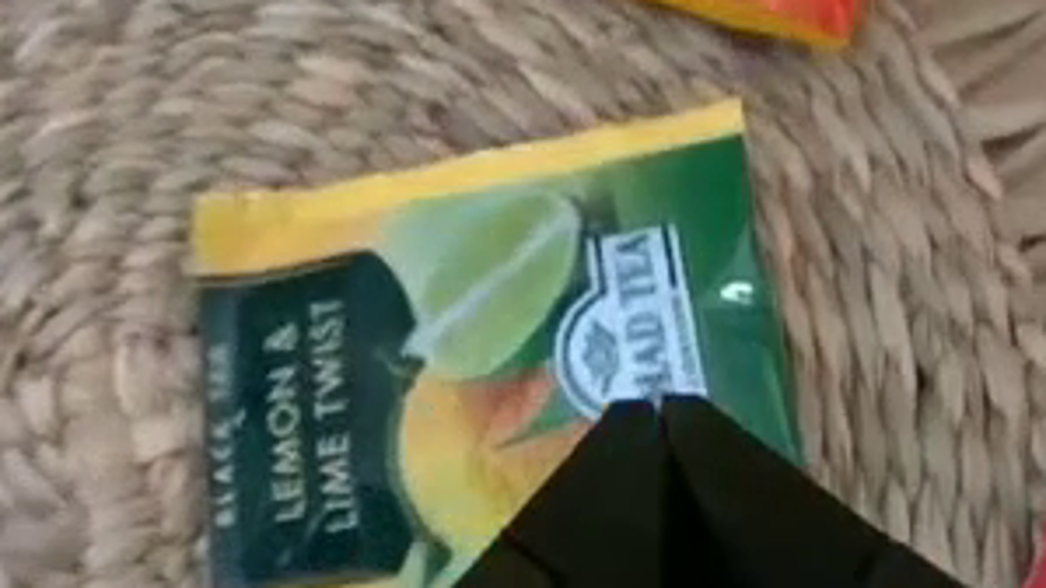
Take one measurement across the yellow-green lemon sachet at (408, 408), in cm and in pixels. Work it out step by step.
True size ≈ 7.5 cm
Opposite edges: (205, 445), (783, 341)
Size in pixels = sqrt((783 - 205)^2 + (445 - 341)^2) = 587 px
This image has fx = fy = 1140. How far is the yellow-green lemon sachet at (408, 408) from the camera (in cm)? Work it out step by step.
Depth = focal length * true size / size in pixels = 1140 * 7.5 / 587 = 14.6 cm
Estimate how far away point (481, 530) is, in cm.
13.5
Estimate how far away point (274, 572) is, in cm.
13.8
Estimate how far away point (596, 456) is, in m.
0.091
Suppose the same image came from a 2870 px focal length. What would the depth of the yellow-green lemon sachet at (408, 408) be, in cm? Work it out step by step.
Depth = focal length * true size / size in pixels = 2870 * 7.5 / 587 = 36.7 cm
